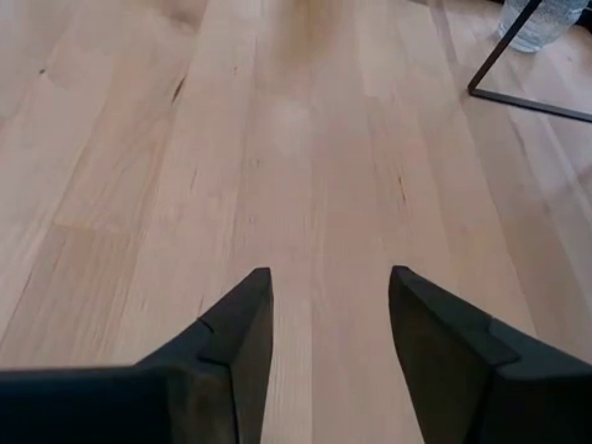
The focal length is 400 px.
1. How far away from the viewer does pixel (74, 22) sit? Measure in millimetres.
roughly 298 mm
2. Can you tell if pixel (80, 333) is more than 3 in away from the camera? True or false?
true
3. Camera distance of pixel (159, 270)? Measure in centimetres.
roughly 20.6 cm
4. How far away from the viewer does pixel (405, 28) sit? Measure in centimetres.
roughly 41.7 cm
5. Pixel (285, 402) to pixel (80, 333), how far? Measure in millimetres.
roughly 99 mm
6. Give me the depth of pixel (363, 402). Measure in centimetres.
roughly 19.4 cm
